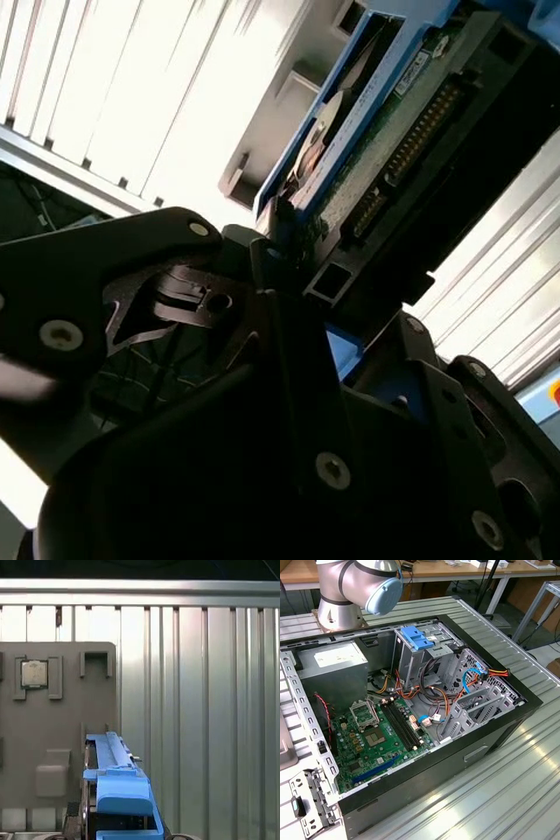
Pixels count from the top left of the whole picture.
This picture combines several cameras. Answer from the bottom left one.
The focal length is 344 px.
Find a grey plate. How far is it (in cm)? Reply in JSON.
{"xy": [13, 741], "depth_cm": 44.8}
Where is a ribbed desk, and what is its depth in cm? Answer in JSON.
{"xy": [234, 715], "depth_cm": 47.2}
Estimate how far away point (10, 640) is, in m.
0.46
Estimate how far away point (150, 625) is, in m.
0.47
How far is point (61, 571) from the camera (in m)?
1.31
